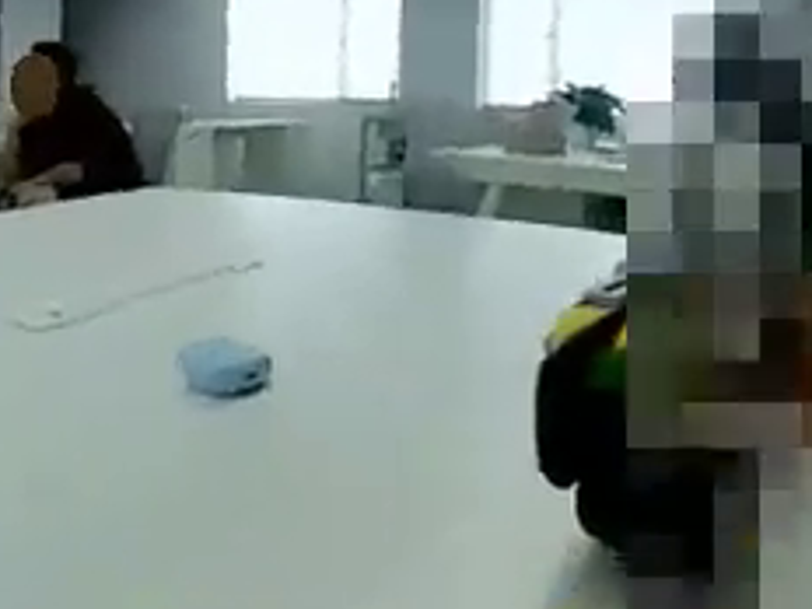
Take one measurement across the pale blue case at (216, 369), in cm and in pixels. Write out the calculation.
True span ≈ 5.7 cm
Opposite edges: (180, 369), (271, 369)
Apparent span = 271 - 180 = 91 px
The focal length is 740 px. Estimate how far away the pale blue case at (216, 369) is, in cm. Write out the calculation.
Depth = focal length · true span / apparent span = 740 · 5.7 / 91 = 46.4 cm
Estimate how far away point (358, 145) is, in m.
5.061
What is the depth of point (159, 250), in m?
0.827
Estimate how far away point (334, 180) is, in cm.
518.2
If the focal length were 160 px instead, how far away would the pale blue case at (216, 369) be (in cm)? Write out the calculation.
Depth = focal length · true span / apparent span = 160 · 5.7 / 91 = 10.0 cm
